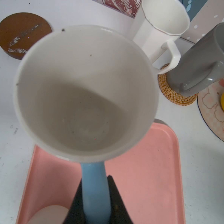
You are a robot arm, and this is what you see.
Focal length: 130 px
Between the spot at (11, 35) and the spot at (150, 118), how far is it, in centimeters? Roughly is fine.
I'd say 32 cm.
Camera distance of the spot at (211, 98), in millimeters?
351 mm or so.
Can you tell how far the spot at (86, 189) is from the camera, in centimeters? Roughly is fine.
About 6 cm from the camera.
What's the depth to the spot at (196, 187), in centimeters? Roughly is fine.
About 28 cm.
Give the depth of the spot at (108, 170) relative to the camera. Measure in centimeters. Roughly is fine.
The camera is 23 cm from the spot at (108, 170).
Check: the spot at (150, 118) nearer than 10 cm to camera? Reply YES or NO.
YES
